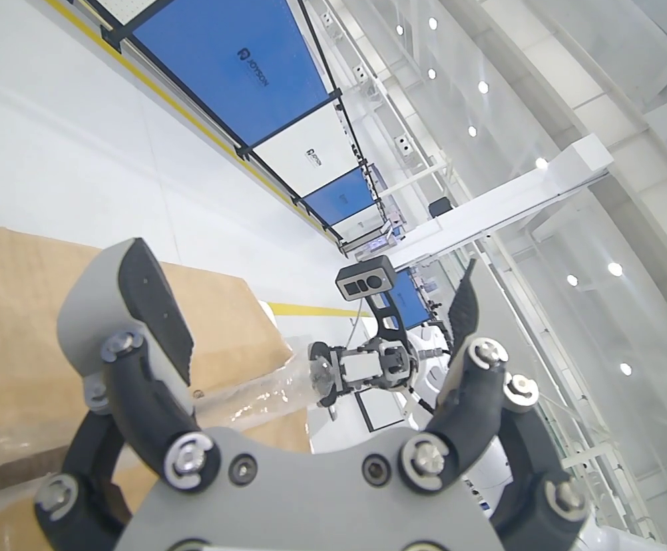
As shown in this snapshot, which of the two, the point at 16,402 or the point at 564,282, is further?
the point at 564,282

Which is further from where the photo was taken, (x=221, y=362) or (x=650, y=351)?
(x=650, y=351)

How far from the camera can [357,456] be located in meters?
0.067

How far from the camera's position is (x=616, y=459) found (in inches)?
231.62

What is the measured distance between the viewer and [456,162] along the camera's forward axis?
6.692 meters

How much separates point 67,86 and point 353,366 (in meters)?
1.728

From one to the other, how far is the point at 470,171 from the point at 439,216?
159.6 centimetres

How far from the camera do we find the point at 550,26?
4553mm

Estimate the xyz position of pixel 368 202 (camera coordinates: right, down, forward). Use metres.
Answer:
(0.545, -1.138, 4.919)

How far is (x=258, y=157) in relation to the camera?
3166 mm

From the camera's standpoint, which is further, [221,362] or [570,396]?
[570,396]

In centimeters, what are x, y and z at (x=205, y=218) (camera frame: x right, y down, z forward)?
(-78.6, -34.7, 188.7)

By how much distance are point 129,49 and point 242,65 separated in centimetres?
76.1

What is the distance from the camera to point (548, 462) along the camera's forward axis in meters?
0.076

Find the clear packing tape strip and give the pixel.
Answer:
(270, 390)

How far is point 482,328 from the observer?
3.75 inches

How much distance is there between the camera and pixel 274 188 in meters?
3.660

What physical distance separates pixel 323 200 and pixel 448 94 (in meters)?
4.366
